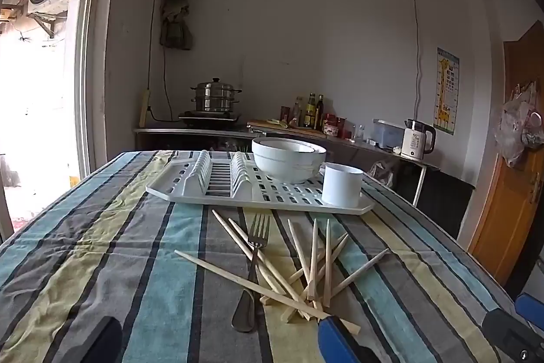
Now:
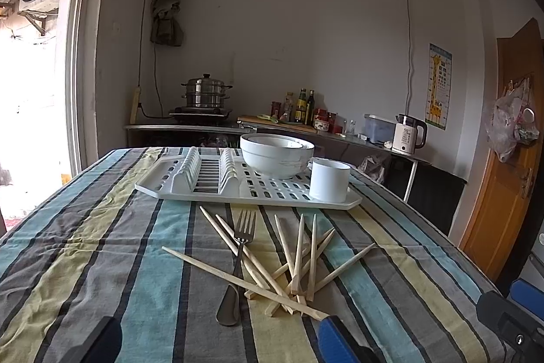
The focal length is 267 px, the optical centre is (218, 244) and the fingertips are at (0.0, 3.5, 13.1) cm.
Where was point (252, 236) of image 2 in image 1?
[266, 241]
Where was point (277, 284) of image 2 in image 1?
[292, 289]
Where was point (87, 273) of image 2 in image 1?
[97, 276]
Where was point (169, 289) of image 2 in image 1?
[182, 294]
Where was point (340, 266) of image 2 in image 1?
[354, 272]
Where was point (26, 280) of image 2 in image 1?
[33, 282]
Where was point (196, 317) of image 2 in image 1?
[211, 323]
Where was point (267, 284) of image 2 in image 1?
[282, 290]
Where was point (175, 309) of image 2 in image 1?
[189, 314]
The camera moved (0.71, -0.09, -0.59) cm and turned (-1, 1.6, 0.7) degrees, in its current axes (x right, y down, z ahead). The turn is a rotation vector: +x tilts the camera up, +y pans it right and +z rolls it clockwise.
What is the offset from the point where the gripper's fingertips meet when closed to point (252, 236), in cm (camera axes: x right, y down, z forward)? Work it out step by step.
In image 1: (266, 241)
Lens distortion: small
Corrected for the turn = (266, 241) rotated by (1, -1.6, -0.7) degrees = (258, 236)
Disparity in x = 258 - 252 = 6 px, too small to triangulate
Estimated depth ≈ 31.6 cm
Right of the camera = (x - centre x) * depth / focal length = (252 - 218) * 31.6 / 267 = 4.0 cm
Down from the camera = (y - centre y) * depth / focal length = (236 - 244) * 31.6 / 267 = -0.9 cm
Offset = (right, down, depth) - fingertips = (4.0, -0.9, 31.6) - (0.0, 3.5, 13.1) = (4.0, -4.4, 18.5) cm
Between the fingers? no
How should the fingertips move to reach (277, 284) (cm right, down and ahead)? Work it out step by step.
In image 1: (292, 289)
Lens distortion: small
Corrected for the turn = (292, 289) rotated by (1, -1.6, -0.7) degrees = (284, 283)
Disparity in x = 284 - 277 = 7 px, too small to triangulate
Estimated depth ≈ 23.7 cm
Right of the camera ≈ 5.4 cm
Down from the camera ≈ 3.6 cm
Offset = (right, down, depth) - fingertips = (5.4, 3.6, 23.7) - (0.0, 3.5, 13.1) = (5.4, 0.1, 10.6) cm
Between the fingers? no
